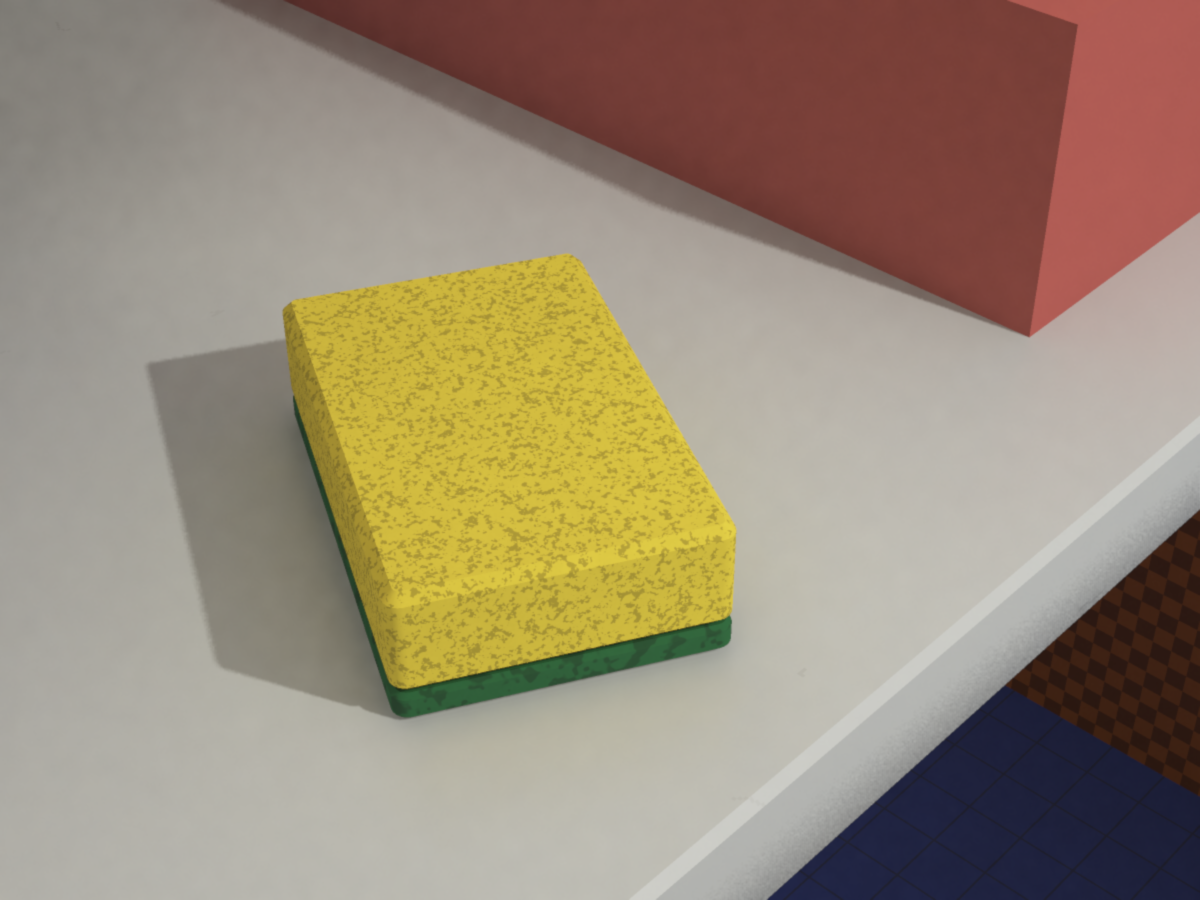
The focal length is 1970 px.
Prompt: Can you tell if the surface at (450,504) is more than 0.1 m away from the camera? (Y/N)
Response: Y

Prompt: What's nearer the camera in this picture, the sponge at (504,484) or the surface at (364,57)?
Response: the sponge at (504,484)

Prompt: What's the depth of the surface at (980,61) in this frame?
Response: around 0.412 m

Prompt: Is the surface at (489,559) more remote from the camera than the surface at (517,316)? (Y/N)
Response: N

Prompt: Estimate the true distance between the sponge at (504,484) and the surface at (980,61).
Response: around 0.144 m

